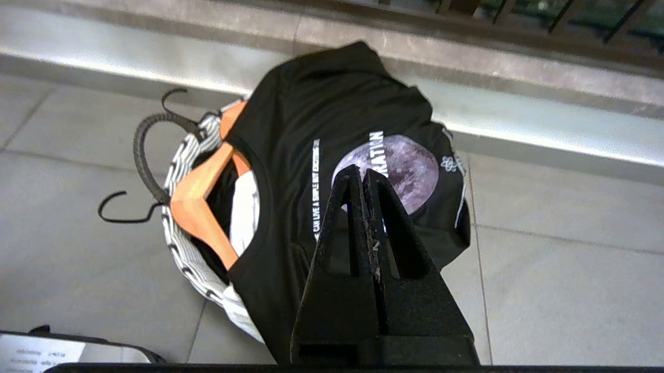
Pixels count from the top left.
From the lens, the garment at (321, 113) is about 48.0 cm away.
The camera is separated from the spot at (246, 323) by 37.8 cm.
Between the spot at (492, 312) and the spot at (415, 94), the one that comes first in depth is the spot at (415, 94).
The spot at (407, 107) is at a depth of 48.9 cm.
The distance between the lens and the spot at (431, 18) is 72.6 cm.
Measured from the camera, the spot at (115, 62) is 86.2 cm away.
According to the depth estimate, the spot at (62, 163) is 80.8 cm from the camera.
